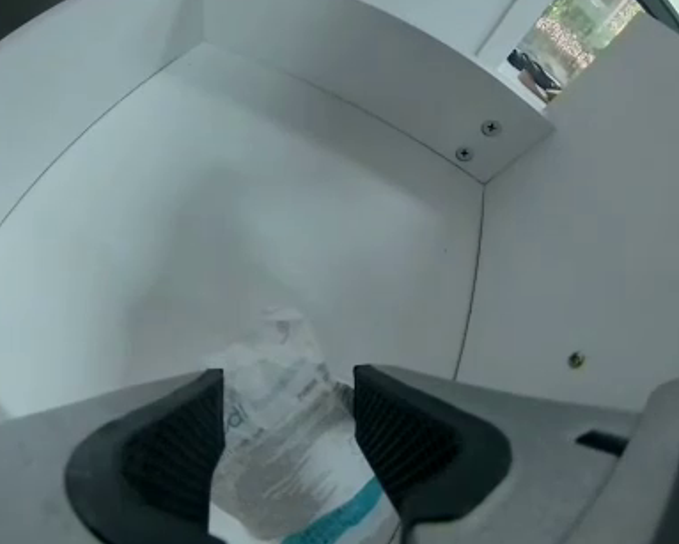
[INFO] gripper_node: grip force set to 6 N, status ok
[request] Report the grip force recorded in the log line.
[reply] 6 N
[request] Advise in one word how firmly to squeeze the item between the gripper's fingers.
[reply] Gently
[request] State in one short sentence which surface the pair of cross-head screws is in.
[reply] The two screws are in the white panel near the upper right corner.
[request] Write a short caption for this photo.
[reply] Gripper at a crinkled packet in a white compartment
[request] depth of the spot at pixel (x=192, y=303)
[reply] In camera coordinates, the spot at pixel (x=192, y=303) has a depth of 12.3 cm.
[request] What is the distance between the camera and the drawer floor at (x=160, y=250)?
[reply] The depth at the drawer floor at (x=160, y=250) is 12.0 cm.
